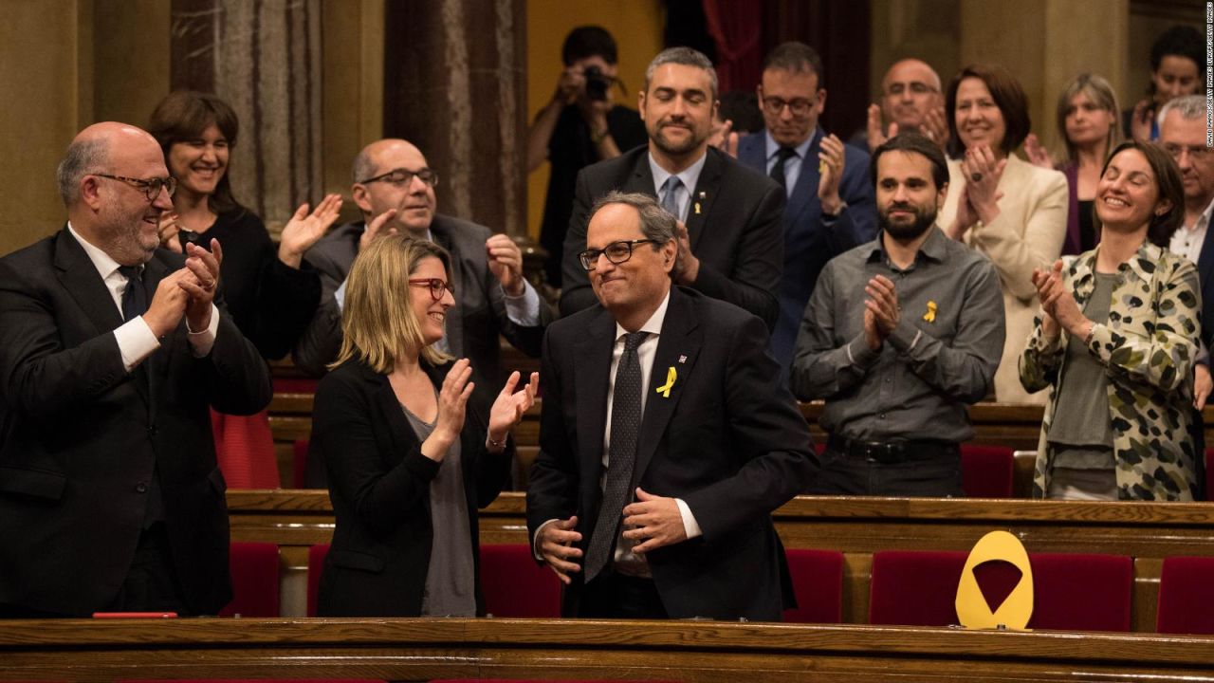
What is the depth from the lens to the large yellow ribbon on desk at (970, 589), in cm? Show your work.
Edge pixels: (994, 531), (994, 629)
True size across the view ≈ 17.5 cm
Size in the image = 629 − 531 = 98 px
Focal length ≈ 3430 px
Depth = focal length × true size ÷ size in the image = 3430 × 17.5 ÷ 98 = 612.5 cm
